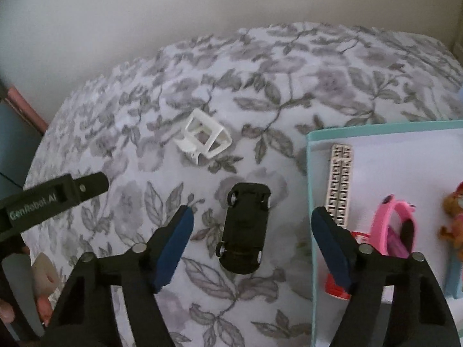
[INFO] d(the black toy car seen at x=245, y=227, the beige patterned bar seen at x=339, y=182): 8 cm.
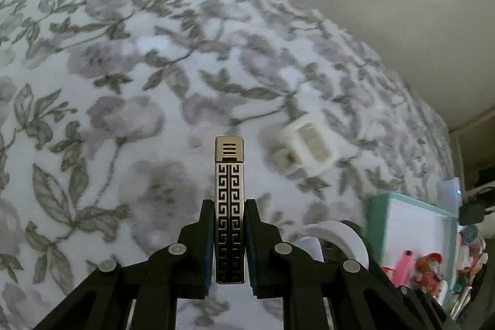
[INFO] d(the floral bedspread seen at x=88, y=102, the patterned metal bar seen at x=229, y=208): 15 cm.
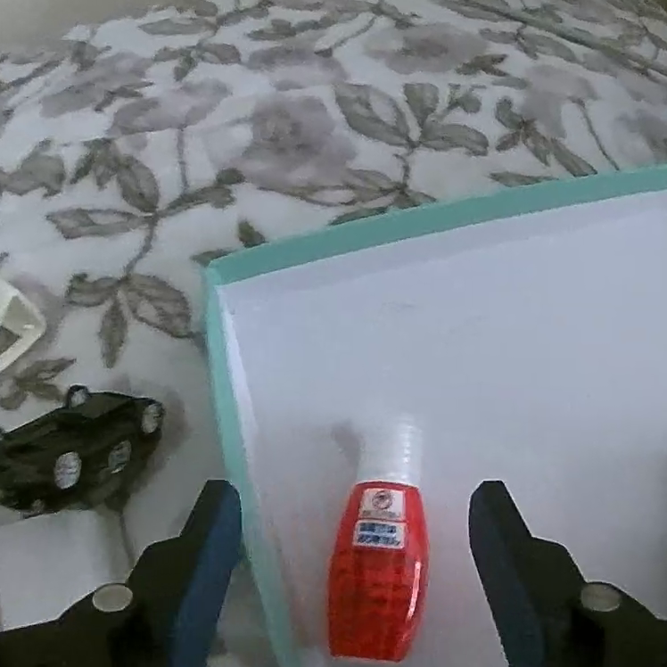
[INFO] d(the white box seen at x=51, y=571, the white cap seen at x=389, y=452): 11 cm.
